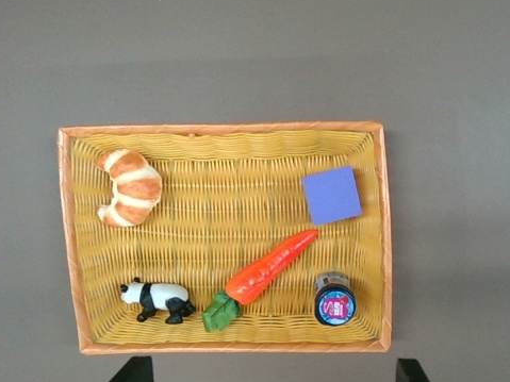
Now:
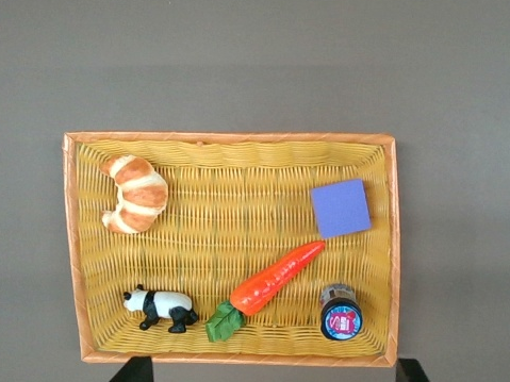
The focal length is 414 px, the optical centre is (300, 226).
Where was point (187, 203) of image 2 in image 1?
[182, 196]
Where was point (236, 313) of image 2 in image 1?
[232, 303]
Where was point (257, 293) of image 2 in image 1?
[251, 282]
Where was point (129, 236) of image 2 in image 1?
[125, 230]
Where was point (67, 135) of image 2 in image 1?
[62, 130]
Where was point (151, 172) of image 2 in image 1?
[145, 166]
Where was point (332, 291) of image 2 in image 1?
[326, 278]
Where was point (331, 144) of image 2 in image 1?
[321, 132]
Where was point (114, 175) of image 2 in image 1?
[108, 169]
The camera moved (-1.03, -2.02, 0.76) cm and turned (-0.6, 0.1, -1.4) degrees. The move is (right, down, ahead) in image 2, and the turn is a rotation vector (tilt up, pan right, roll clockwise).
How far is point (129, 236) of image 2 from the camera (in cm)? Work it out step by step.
In image 1: (125, 230)
Lens distortion: small
With the camera's turn undone = (125, 230) rotated by (0.6, -0.1, 1.4) degrees = (124, 221)
Shift in y = 221 - 236 = -15 px
Pixels from centre = 221 - 226 = -5 px
Depth = (focal length * move down - pixels from centre * move ahead) / shift = (414 * (-2.02) - (-5) * 0.76) / (-15) = (-836.28 - (-3.8)) / (-15) = -832.48 / (-15) = 55.5 cm
